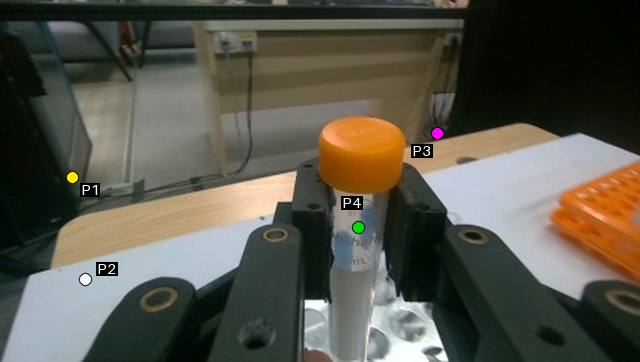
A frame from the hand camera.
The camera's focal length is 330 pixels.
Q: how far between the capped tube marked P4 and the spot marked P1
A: That's roughly 62.0 inches.
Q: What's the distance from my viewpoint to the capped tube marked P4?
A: The camera is 3.5 inches from the capped tube marked P4.
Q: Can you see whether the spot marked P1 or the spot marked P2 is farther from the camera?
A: The spot marked P1, I'd say.
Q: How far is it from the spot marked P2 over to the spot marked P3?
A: It comes to 75.8 inches.
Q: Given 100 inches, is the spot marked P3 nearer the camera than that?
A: Yes.
